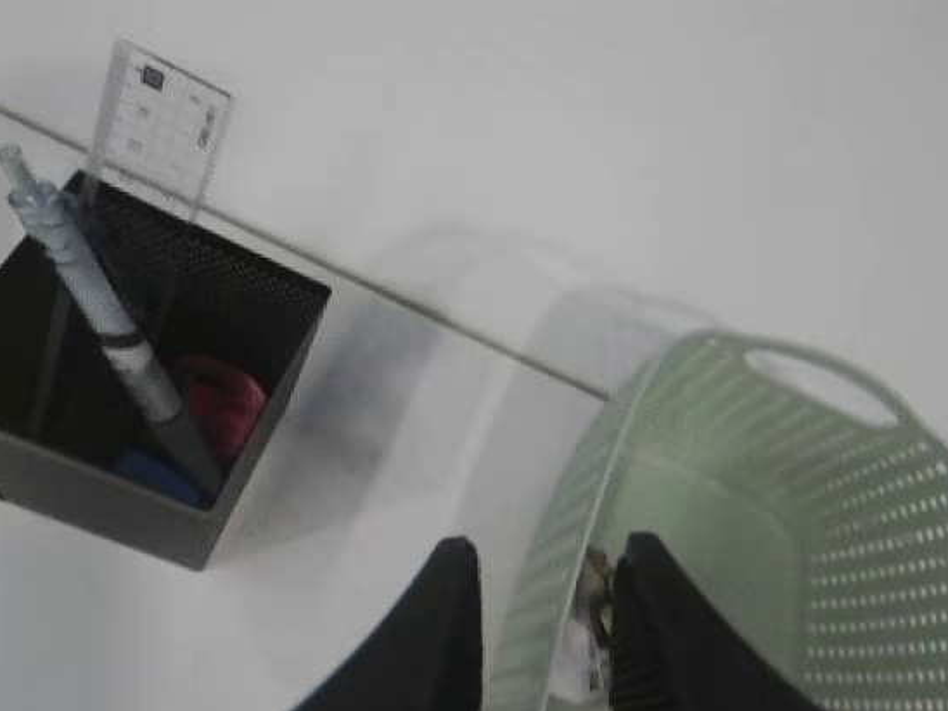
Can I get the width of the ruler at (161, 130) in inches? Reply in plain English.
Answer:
In reality, the ruler at (161, 130) is 1.2 in wide.
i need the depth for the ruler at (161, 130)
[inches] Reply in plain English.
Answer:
Along the camera's viewing axis, the ruler at (161, 130) is 8.4 in out.
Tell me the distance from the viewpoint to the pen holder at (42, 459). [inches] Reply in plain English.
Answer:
Relative to the camera, the pen holder at (42, 459) sits at a depth of 8.1 in.
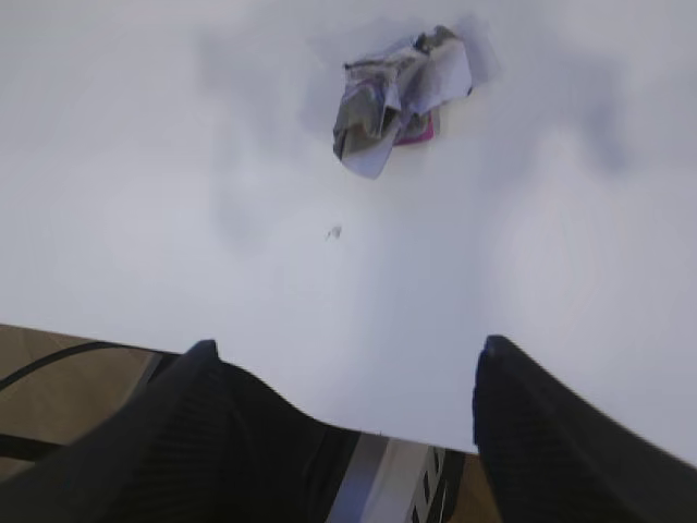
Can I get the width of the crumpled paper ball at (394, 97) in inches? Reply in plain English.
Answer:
In reality, the crumpled paper ball at (394, 97) is 1.5 in wide.
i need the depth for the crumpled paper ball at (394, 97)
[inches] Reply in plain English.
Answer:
Along the camera's viewing axis, the crumpled paper ball at (394, 97) is 7.2 in out.
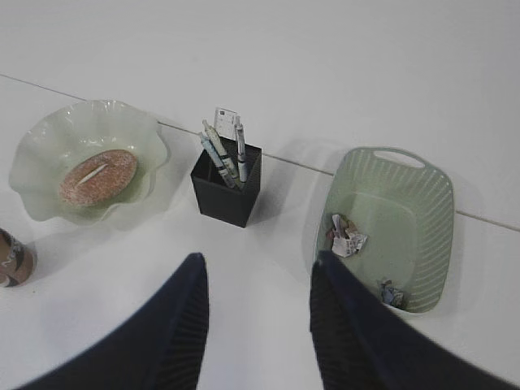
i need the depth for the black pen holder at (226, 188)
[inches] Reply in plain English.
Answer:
Along the camera's viewing axis, the black pen holder at (226, 188) is 19.5 in out.
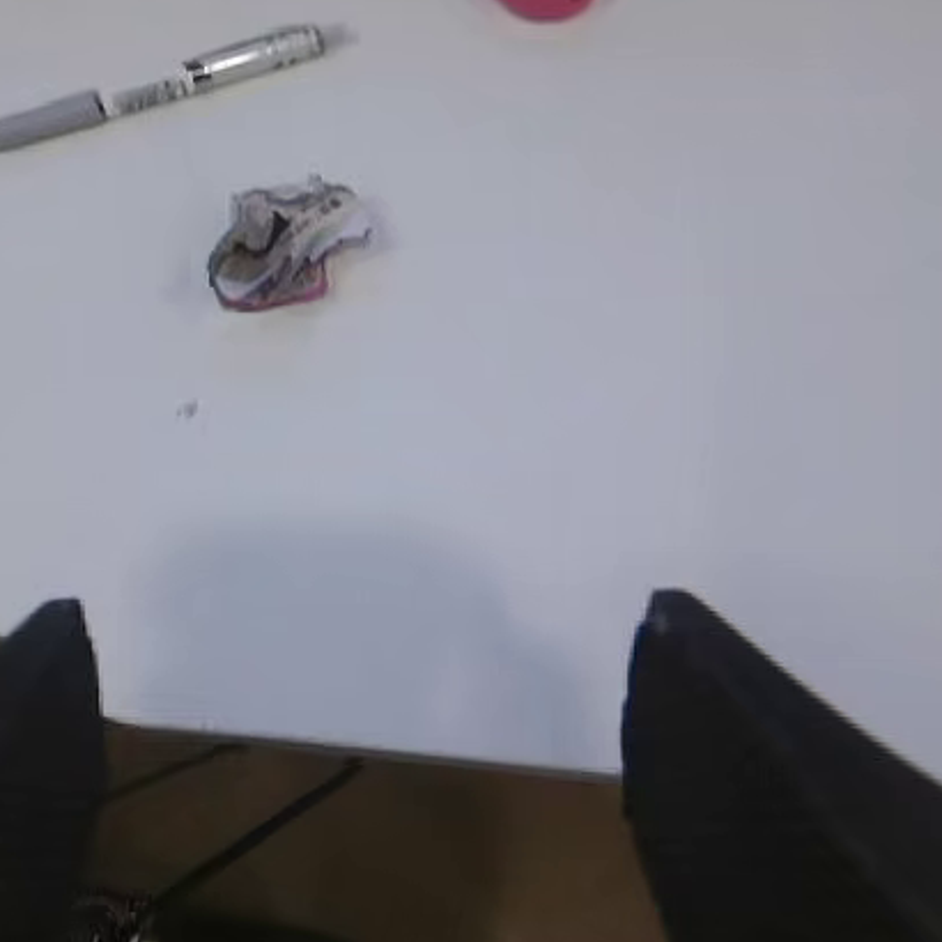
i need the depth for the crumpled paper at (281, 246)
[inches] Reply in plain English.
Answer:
Along the camera's viewing axis, the crumpled paper at (281, 246) is 13.9 in out.
